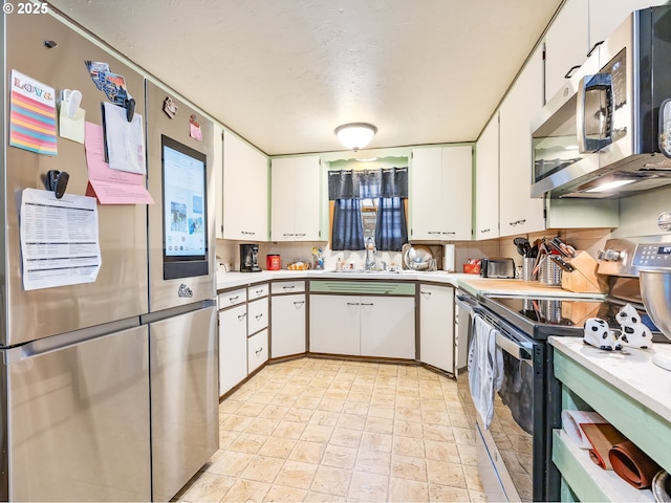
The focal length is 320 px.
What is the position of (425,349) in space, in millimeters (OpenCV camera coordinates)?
(837, 915, 2947)

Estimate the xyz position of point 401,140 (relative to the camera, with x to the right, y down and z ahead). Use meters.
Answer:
(0.67, -1.13, 3.24)

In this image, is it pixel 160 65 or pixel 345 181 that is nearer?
pixel 160 65

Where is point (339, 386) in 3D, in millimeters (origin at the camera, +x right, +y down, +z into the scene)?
(31, 1121, 2625)

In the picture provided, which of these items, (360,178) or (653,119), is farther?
(360,178)

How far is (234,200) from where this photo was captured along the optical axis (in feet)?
9.70

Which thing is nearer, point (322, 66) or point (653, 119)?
point (653, 119)

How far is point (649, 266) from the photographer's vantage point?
1.17 metres

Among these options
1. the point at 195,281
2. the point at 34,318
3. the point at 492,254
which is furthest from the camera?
the point at 492,254

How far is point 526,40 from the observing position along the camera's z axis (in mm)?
1694

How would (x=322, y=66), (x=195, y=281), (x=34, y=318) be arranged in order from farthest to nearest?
(x=322, y=66) → (x=195, y=281) → (x=34, y=318)

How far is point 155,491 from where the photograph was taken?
126 centimetres

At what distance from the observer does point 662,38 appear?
85cm

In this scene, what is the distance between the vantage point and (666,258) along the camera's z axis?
1.07m

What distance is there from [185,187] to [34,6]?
694 mm

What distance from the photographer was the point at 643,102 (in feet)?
2.81

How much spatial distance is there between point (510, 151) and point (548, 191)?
0.83 meters

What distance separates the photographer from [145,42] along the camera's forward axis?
5.59 feet

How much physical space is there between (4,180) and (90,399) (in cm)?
68

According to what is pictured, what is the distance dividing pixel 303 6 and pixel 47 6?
1150 mm

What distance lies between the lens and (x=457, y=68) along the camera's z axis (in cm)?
196

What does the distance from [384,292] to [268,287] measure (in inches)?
44.0

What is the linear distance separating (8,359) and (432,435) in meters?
1.99
